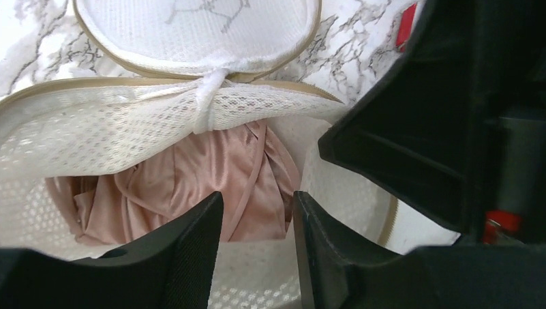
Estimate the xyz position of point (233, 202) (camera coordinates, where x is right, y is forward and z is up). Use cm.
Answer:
(-2.6, 19.6, -3.2)

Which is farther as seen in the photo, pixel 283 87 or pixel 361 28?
pixel 361 28

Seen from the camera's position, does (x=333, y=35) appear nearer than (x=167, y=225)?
No

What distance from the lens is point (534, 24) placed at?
0.066 meters

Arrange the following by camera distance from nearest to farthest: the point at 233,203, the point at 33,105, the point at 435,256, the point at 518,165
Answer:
1. the point at 435,256
2. the point at 518,165
3. the point at 33,105
4. the point at 233,203

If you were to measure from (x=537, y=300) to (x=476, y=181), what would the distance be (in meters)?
0.062

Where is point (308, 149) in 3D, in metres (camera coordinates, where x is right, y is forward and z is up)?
(0.027, 0.227, 0.004)

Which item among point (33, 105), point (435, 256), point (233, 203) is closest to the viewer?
point (435, 256)

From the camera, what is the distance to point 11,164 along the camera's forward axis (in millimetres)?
129

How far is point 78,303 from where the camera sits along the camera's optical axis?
1.57 inches

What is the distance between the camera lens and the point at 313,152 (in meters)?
0.219

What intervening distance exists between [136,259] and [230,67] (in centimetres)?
11.9

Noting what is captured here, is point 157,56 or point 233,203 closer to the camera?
point 157,56

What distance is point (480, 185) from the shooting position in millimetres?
82

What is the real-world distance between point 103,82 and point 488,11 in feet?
0.488

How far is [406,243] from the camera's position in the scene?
0.246 metres

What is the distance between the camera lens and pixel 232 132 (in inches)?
8.25

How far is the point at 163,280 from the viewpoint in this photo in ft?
0.204

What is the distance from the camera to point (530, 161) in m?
0.070

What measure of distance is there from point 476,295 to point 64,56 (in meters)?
0.283

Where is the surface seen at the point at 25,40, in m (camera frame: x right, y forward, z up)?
(-0.189, 0.225, 0.087)

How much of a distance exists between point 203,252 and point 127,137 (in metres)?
0.075

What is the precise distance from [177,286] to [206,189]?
132mm
